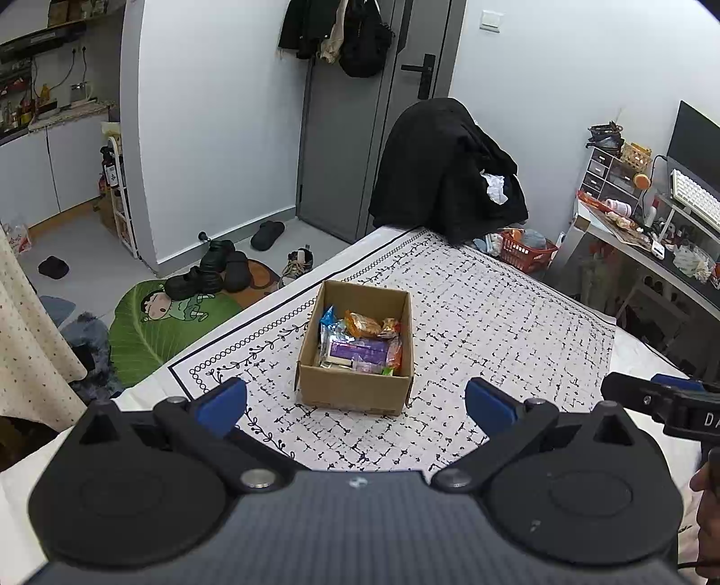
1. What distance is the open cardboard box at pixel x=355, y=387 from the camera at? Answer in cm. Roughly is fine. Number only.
43
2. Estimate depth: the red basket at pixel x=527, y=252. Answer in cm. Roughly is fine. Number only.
84
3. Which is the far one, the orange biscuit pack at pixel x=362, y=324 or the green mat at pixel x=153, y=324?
green mat
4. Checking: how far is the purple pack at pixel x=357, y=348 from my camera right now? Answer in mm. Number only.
508
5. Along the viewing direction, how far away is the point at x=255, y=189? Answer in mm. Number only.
1595
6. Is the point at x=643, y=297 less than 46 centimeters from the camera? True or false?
false
